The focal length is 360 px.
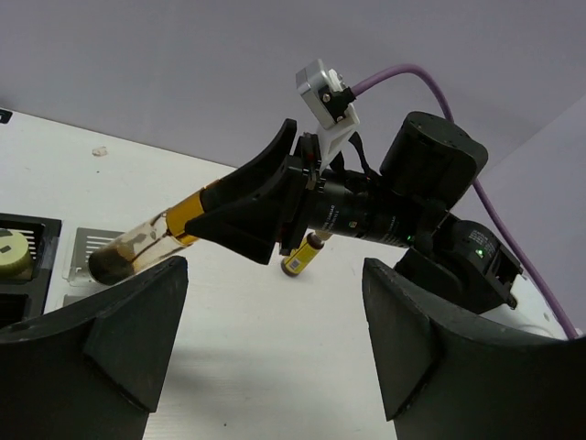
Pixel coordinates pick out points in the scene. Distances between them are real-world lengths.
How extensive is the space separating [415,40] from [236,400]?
2.188ft

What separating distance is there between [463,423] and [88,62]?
0.71 meters

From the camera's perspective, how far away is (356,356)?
0.68 m

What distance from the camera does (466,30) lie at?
621 mm

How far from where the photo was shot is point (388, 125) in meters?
0.78

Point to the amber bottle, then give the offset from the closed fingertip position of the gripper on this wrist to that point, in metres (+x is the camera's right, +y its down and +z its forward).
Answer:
(151, 240), offset (-0.127, 0.000, 0.204)

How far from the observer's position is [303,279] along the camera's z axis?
73.1cm

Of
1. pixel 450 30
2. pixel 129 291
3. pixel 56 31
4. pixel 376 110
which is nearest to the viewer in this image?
pixel 129 291

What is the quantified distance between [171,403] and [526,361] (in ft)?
1.79

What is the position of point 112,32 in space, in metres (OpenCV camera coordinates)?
(-0.275, -0.302, 0.562)

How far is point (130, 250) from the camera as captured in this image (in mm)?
362

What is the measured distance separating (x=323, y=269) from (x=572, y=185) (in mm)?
555

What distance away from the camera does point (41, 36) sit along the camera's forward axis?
0.56 metres

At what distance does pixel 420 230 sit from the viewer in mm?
297

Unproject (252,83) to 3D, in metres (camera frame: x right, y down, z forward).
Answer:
(-0.062, -0.257, 0.661)

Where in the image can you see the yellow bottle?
(305,257)

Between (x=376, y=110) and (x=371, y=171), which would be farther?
(x=376, y=110)

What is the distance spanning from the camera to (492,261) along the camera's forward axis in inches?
11.30

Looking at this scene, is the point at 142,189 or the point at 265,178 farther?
the point at 142,189
